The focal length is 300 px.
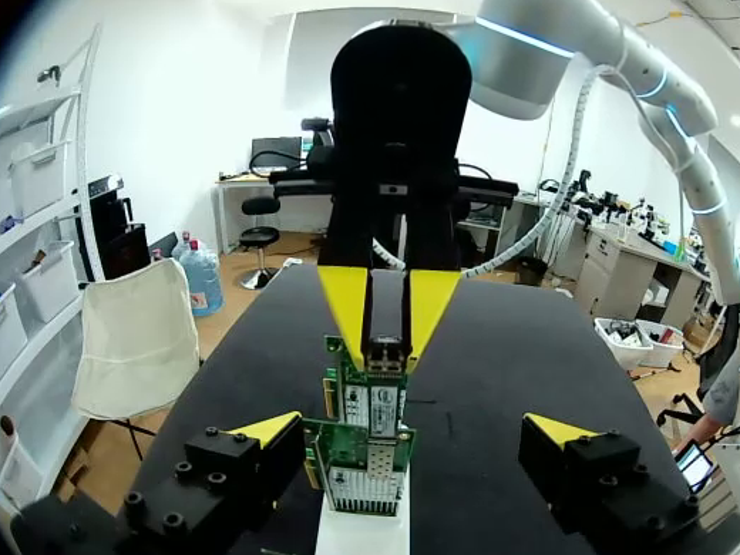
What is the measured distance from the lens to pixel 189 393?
1.079ft

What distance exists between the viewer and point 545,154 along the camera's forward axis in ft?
7.902

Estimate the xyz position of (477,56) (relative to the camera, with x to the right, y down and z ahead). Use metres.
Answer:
(0.086, -0.204, 0.203)

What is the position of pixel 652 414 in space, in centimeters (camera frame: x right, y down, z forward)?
(159.6, 75.3, 99.2)

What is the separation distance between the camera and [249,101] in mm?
2602

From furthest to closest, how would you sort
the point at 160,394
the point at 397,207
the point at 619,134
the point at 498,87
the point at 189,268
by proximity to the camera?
the point at 619,134, the point at 189,268, the point at 160,394, the point at 498,87, the point at 397,207

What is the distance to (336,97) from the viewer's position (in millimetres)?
131

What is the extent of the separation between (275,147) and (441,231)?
126.41 inches

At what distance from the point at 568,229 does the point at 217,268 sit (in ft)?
8.729

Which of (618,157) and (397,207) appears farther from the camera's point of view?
(618,157)

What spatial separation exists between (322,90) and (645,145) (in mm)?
3442

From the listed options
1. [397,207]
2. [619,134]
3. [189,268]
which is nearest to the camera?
[397,207]

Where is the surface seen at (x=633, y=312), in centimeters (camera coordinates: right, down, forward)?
(180.6, 19.2, 146.4)

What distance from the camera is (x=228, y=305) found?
1.936 meters

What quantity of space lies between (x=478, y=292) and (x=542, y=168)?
2.620 m

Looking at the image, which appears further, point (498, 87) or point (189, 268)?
point (189, 268)

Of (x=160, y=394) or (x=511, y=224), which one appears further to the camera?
(x=511, y=224)

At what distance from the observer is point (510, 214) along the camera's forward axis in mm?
2573

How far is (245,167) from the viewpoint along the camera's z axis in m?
2.883

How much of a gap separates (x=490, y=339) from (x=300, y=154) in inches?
114.88

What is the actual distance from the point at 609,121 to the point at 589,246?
1697mm

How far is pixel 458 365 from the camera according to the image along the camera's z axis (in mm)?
404

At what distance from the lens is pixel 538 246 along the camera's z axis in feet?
8.077
